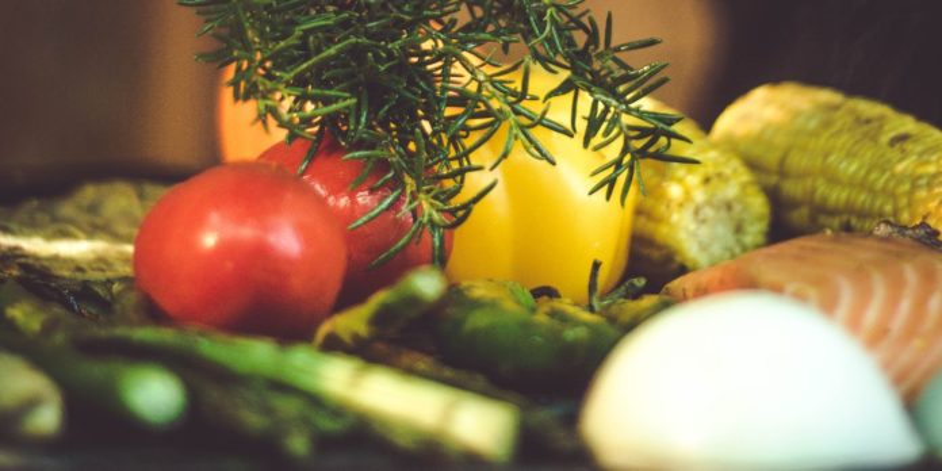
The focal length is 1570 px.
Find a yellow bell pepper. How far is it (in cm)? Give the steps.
Position in the image: (543, 213)
Edge pixels: (540, 283), (548, 72)
Size in pixels = √((548 - 540)² + (283 - 72)²) = 211 px
Real size ≈ 8.1 cm
Distance from the camera = focal length · real size / size in pixels = 1570 · 8.1 / 211 = 60.3 cm
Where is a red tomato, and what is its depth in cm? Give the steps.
Position in the image: (242, 252)
Edge pixels: (134, 241), (345, 263)
Size in pixels = √((345 - 134)² + (263 - 241)²) = 212 px
Real size ≈ 6.8 cm
Distance from the camera = focal length · real size / size in pixels = 1570 · 6.8 / 212 = 50.4 cm
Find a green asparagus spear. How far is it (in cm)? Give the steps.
Position in the image: (348, 389)
Edge pixels: (88, 336), (514, 437)
Size in pixels = √((514 - 88)² + (437 - 336)²) = 438 px
Real size ≈ 12.1 cm
Distance from the camera = focal length · real size / size in pixels = 1570 · 12.1 / 438 = 43.4 cm
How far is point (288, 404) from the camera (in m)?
0.43
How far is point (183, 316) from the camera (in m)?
0.51
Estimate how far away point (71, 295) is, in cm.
54.7
